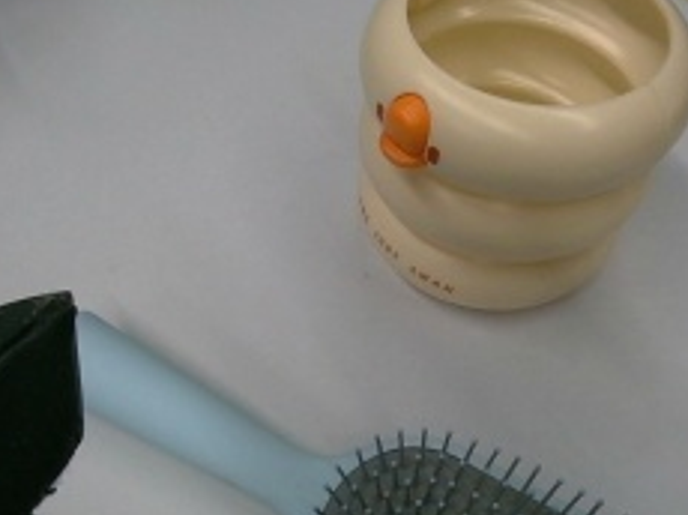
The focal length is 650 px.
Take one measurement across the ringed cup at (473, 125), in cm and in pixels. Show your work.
Actual span ~ 9.9 cm
Opposite edges: (360, 125), (683, 125)
Apparent span = 683 - 360 = 323 px
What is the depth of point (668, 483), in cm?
21.4
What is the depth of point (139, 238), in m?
0.28
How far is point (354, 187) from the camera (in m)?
0.29
